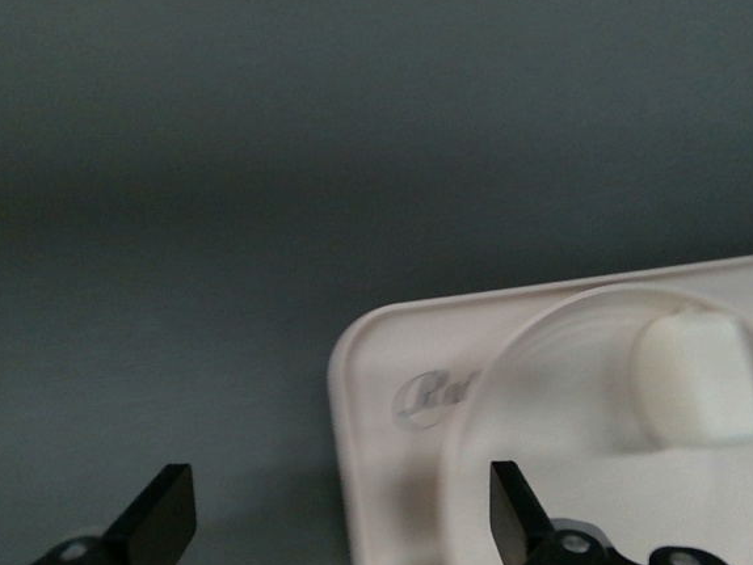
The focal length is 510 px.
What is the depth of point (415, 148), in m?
0.269
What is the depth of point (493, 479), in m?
0.144
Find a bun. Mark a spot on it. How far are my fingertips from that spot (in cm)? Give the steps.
Where the fingertips would meet: pixel (343, 495), depth ≈ 16.4 cm
Bun: pixel (697, 376), depth ≈ 23.0 cm
Ahead = object depth - fingertip depth = 23.0 - 16.4 = 6.6 cm
Right of the fingertips ≈ 15.7 cm
Down from the fingertips ≈ -2.9 cm
Straight-line distance = √(ahead² + right² + down²) = √(6.6² + 15.7² + (-2.9)²) = 17.3 cm
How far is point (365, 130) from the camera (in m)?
0.267
